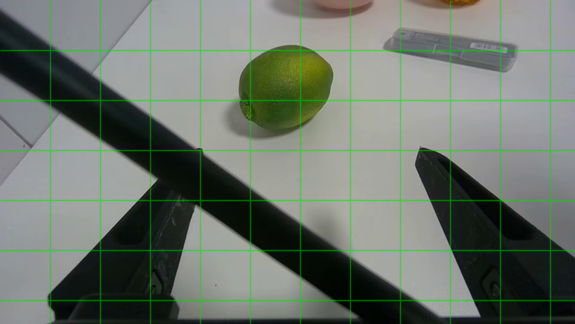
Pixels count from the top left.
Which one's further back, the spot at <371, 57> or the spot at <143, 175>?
The spot at <371, 57>.

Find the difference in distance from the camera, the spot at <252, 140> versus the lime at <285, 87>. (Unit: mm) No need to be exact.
Around 38 millimetres.

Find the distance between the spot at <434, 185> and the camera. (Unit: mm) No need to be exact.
Around 110 millimetres.

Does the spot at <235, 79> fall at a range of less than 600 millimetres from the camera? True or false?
True.

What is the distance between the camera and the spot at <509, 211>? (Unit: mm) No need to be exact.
Around 84 millimetres.

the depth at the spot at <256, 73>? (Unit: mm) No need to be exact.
Around 222 millimetres.

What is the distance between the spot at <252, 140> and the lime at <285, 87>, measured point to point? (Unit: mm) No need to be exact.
Around 61 millimetres.

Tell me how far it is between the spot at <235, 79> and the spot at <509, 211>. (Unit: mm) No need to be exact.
Around 294 millimetres.

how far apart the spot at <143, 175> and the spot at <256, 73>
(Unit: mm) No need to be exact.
Around 125 millimetres.

